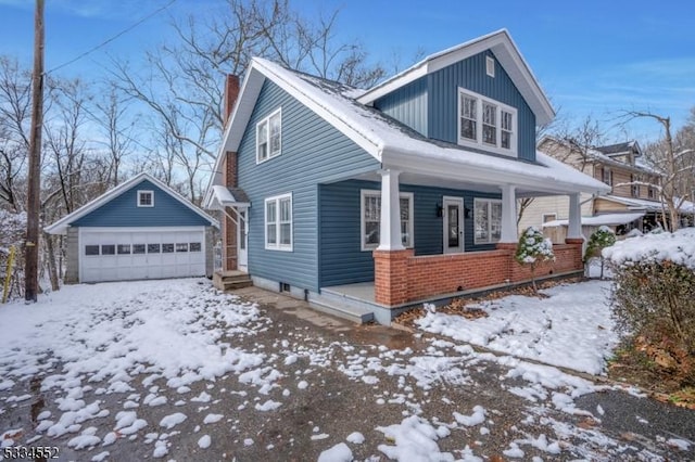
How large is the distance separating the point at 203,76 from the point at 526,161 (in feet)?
59.9

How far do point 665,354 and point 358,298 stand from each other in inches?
175

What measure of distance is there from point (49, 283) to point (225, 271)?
11.7m

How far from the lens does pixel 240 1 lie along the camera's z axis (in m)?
18.8

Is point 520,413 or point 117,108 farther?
point 117,108

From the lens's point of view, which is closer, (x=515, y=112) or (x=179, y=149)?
(x=515, y=112)

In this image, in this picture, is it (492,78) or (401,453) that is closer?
(401,453)

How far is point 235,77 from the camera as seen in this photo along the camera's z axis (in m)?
13.1

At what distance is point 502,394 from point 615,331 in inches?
91.0

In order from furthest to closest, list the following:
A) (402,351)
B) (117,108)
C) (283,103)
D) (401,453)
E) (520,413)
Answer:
(117,108)
(283,103)
(402,351)
(520,413)
(401,453)

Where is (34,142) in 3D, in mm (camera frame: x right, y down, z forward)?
(-8194, -2315, 9086)

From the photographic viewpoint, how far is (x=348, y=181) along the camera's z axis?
8.55 meters

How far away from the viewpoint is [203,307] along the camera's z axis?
8219mm

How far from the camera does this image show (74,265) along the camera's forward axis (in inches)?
526

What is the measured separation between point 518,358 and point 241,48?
20663 millimetres

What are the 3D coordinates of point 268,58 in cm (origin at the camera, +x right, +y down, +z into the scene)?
(-458, -1007, 2020)

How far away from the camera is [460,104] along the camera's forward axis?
898 centimetres

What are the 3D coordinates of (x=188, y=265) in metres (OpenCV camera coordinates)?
(-6.98, 1.50, 15.23)

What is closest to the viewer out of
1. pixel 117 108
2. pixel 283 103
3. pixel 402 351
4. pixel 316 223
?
pixel 402 351

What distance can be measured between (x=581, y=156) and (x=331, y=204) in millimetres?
19704

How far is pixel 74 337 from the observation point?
233 inches

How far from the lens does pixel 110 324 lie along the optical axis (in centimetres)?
677

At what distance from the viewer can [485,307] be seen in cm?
698
